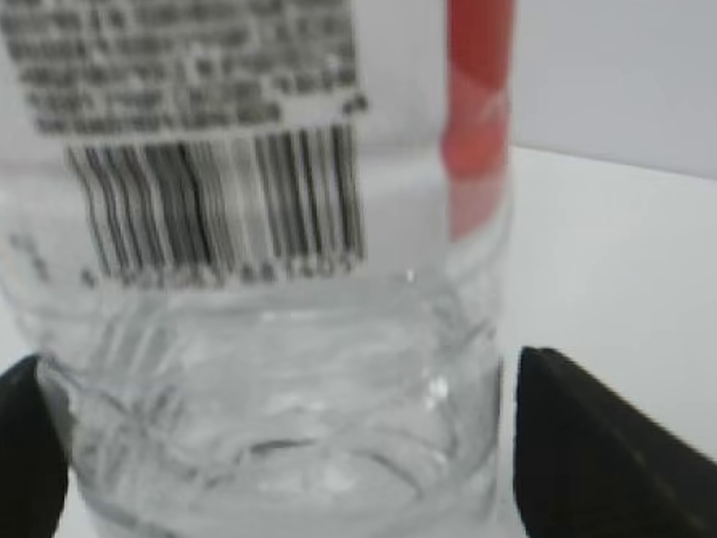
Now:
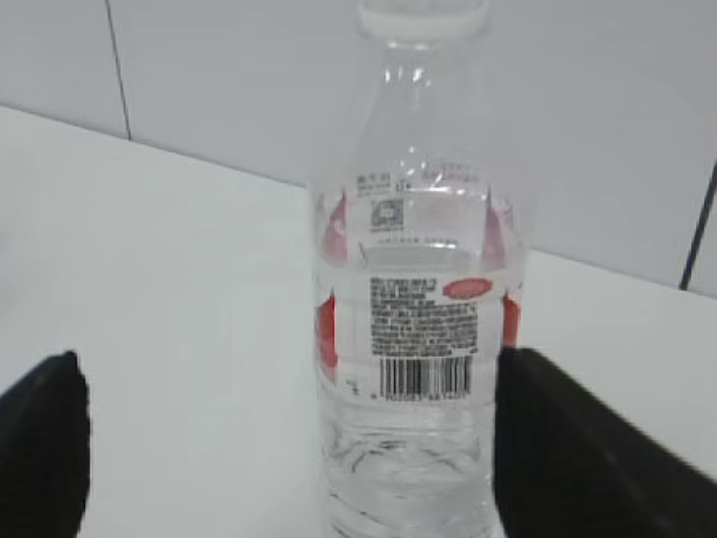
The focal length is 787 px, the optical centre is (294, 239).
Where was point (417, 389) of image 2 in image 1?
[201, 249]
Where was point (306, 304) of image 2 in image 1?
hidden
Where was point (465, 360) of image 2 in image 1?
[332, 143]
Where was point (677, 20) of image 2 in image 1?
out of view
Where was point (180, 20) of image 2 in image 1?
out of view
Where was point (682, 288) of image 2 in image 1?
out of view
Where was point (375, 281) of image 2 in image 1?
out of view
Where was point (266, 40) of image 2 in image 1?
out of view
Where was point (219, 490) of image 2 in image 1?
out of view
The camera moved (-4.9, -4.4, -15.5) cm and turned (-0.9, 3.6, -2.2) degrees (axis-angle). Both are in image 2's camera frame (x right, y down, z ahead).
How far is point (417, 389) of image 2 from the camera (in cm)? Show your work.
In image 1: (201, 249)
Lens distortion: small
Corrected for the turn = (201, 249) rotated by (0.9, -3.6, 2.2) degrees = (150, 232)
Parallax in x = 150 - 417 = -267 px
Pixels from centre = 150 - 294 = -144 px
Depth = (focal length * move right - pixels from centre * move ahead) / parallax = (787 * (-4.9) - (-144) * (-15.5)) / (-267) = (-3856.3 - 2232) / (-267) = -6088.3 / (-267) = 22.8 cm
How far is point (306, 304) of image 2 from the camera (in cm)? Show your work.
In image 1: hidden, so can't triangulate
Estimated depth: about 42.0 cm
